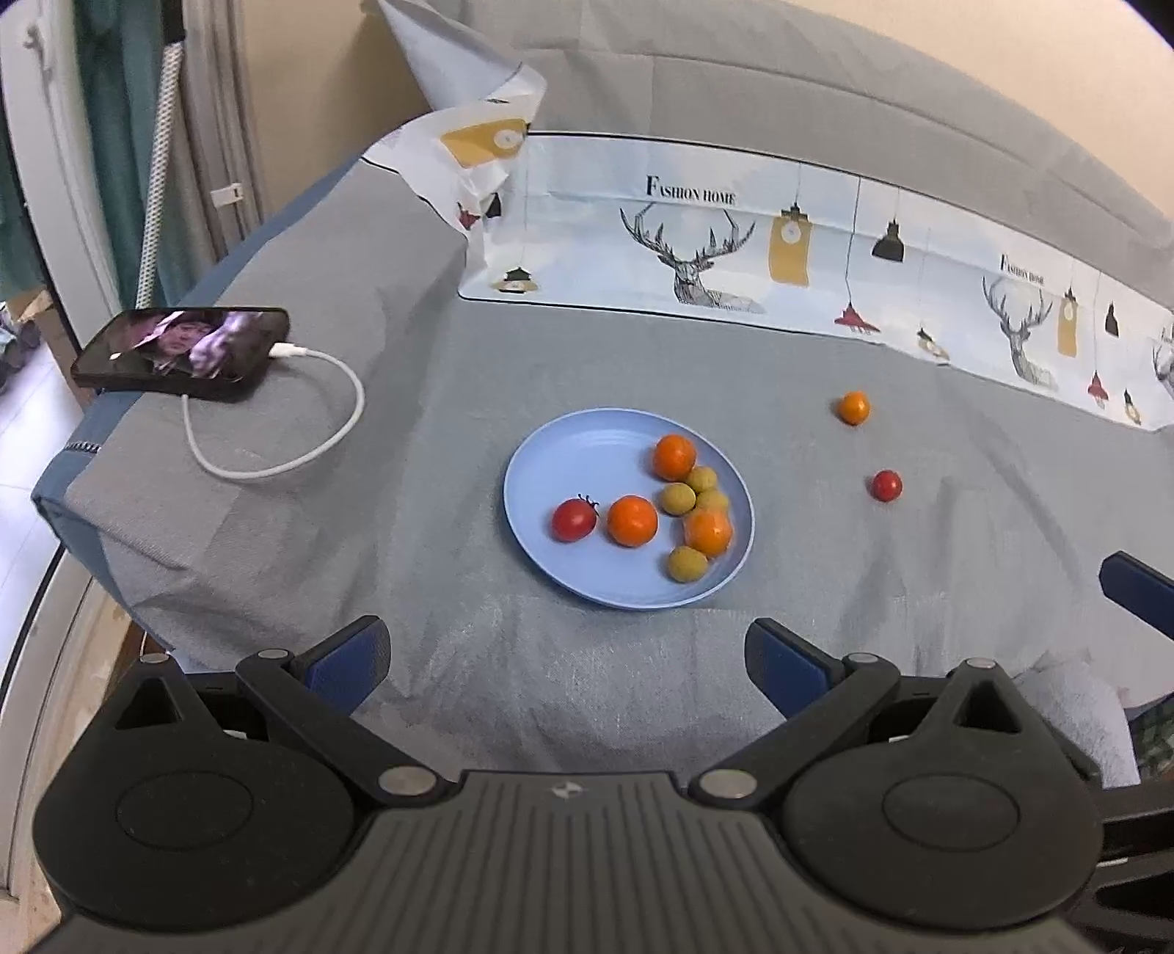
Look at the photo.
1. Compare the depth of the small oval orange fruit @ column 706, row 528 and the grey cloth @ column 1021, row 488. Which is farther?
the grey cloth
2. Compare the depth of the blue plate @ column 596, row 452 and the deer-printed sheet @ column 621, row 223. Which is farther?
the deer-printed sheet
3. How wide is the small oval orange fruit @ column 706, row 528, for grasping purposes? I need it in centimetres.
3.6 cm
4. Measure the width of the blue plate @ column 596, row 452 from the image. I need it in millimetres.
195 mm
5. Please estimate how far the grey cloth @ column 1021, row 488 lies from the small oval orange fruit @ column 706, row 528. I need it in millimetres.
448 mm
